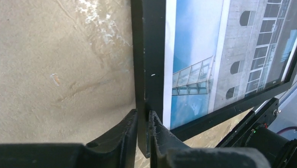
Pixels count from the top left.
[request] How far off is the surface at <247, 21> from whoever took this picture in centimeters?
[reply] 18.8 centimeters
[request] What distance separates the bar at <150, 50> from the surface at <263, 51> in centimeters?
[reply] 19.8 centimeters
[request] What's the camera's distance to the bar at <150, 50> in centimeters?
[reply] 12.6 centimeters
[request] please estimate depth for the surface at <238, 108>
Report lengths in centimeters.
[reply] 23.6 centimeters
[request] What's the camera depth reading for the surface at <39, 118> in centimeters?
[reply] 12.0 centimeters
